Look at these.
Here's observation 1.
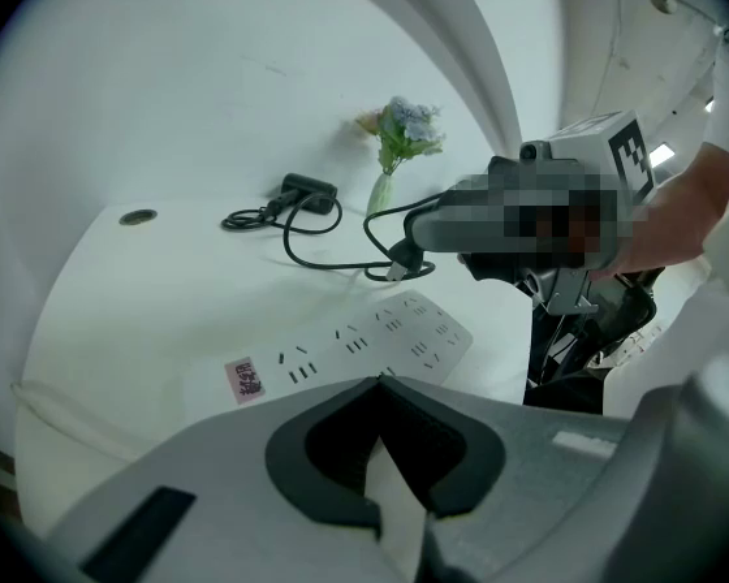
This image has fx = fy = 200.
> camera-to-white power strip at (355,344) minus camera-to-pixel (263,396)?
4.9 centimetres
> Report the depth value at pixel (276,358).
12.3 centimetres
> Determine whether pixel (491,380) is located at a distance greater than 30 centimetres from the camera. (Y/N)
N
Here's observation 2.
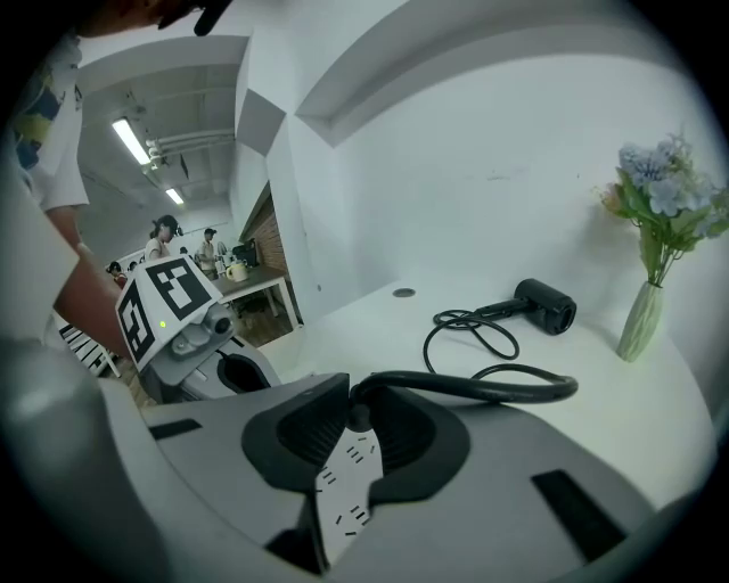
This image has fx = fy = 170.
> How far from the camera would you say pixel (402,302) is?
46.3 centimetres
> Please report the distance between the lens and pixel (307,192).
64.6 centimetres
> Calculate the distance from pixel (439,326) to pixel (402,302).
17.1 centimetres
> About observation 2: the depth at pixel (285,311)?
245.1 centimetres
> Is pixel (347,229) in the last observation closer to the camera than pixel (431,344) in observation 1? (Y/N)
N
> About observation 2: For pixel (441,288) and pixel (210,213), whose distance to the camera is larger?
pixel (210,213)
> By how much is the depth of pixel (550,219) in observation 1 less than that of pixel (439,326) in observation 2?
21.6 centimetres
